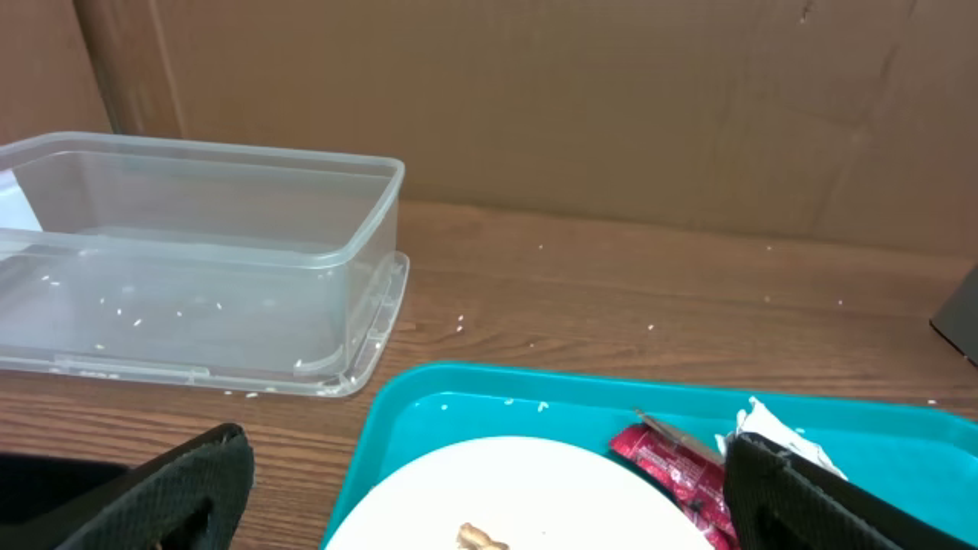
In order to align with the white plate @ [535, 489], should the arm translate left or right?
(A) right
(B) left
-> (A)
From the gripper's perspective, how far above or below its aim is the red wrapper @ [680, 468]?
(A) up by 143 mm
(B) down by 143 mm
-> (B)
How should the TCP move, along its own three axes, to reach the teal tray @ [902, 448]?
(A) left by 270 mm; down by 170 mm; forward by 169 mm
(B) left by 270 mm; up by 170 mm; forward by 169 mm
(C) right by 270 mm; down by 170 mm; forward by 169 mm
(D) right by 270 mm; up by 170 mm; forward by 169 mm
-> (C)
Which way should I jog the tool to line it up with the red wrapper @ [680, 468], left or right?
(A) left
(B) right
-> (B)
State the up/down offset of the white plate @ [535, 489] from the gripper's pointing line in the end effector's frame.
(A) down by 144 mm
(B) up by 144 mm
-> (A)
